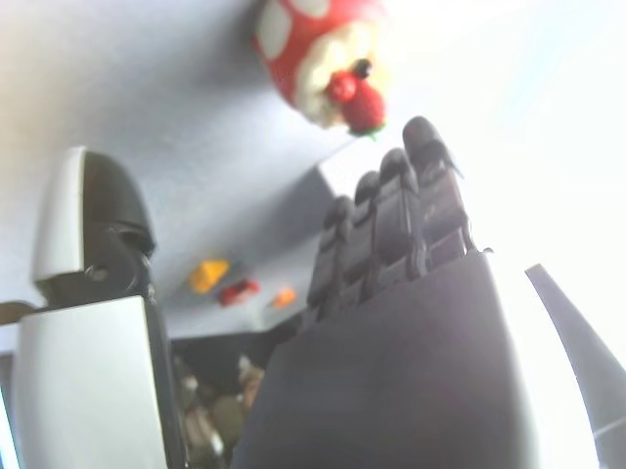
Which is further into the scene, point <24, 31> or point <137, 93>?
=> Point <137, 93>
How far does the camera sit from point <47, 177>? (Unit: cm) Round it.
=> 17cm
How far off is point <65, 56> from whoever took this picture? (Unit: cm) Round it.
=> 13cm
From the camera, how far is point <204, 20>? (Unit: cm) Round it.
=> 14cm
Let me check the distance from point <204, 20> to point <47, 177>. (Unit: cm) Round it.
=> 12cm
